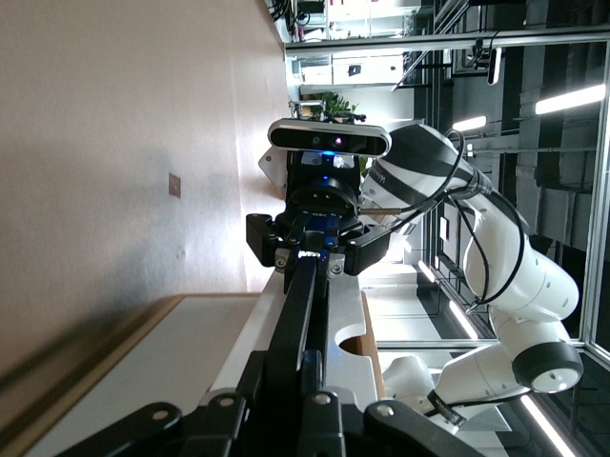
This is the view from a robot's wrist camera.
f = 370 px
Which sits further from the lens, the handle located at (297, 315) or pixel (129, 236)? pixel (129, 236)
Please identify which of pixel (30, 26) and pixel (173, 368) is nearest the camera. pixel (30, 26)
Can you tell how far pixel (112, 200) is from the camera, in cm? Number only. 29.6
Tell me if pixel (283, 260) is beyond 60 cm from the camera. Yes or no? no
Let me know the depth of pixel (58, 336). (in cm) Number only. 23.5
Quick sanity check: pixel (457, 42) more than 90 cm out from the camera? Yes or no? yes
